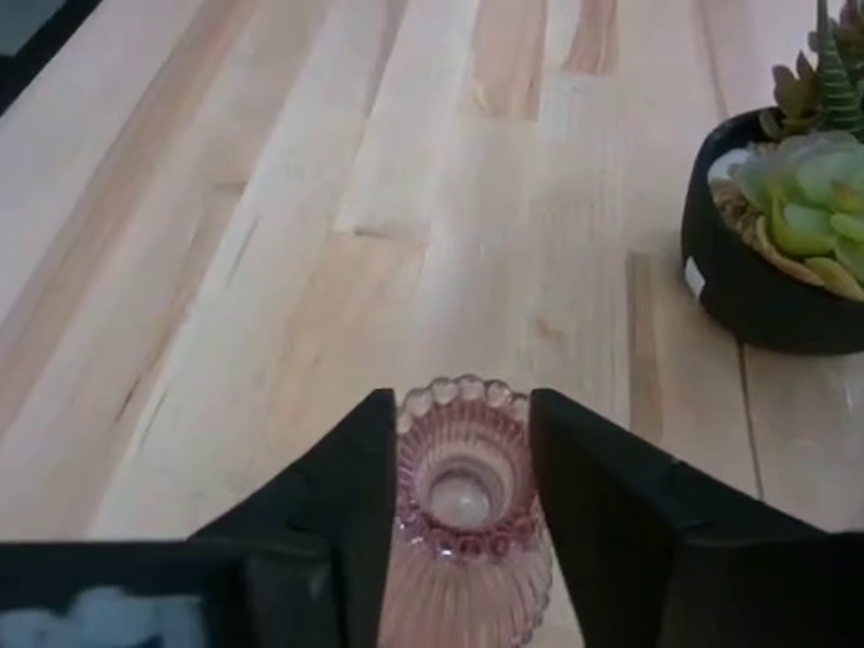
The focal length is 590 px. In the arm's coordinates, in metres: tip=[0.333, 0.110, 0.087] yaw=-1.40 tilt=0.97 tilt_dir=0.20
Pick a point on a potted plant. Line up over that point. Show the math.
Potted plant: at (841, 215)
Going straight down, the gripper lands at: (472, 463)
Gap right in the picture ≈ 0.114 m
Gap up in the picture ≈ 0.081 m
Picture right, in the arm's axes = (cos(yaw), sin(yaw)) = (cos(-1.40), sin(-1.40)) = (0.170, -0.985)
Picture up, in the arm's axes = (-sin(yaw), cos(yaw)) = (0.985, 0.170)
Move = gap right × picture right + gap up × picture up = 0.114 × (0.170, -0.985) + 0.081 × (0.985, 0.170) = (0.099, -0.099) m
Target = tip + move = (0.333, 0.110) + (0.099, -0.099) = (0.432, 0.011) m
Length of the move = √(0.099² + (-0.099)²) = 0.140 m
Lined up before the move (within 0.02 m)? 0.140 ≥ 0.02, so no
